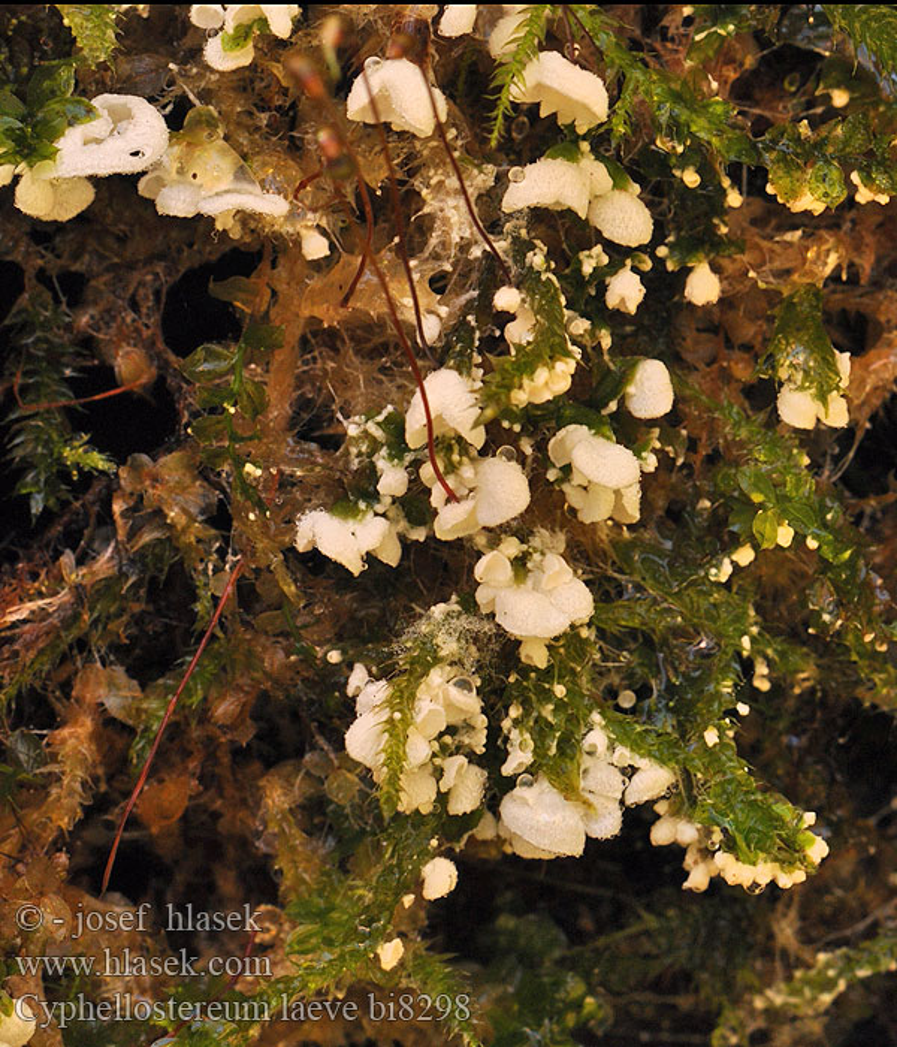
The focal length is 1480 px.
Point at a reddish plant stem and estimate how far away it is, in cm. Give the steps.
Position in the image: (350, 153)
Edge pixels: (308, 63), (455, 500)
Size in pixels = sqrt((455 - 308)^2 + (500 - 63)^2) = 461 px
Real size: about 2.0 cm
Depth = focal length * real size / size in pixels = 1480 * 2.0 / 461 = 6.4 cm
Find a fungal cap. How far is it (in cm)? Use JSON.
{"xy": [112, 139], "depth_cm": 6.8}
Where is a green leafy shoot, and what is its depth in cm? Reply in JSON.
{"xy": [805, 344], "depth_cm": 7.4}
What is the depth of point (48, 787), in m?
0.08
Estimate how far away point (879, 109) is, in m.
0.07
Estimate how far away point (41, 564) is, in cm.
8.0
